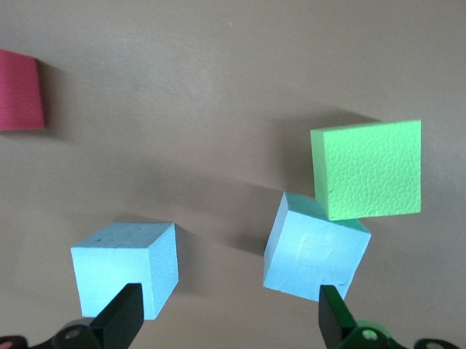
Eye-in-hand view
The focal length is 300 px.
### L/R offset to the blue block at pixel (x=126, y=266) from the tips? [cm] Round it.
For the blue block at pixel (x=126, y=266): 8 cm to the left.

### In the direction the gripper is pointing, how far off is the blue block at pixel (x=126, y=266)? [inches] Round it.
Approximately 2 in.

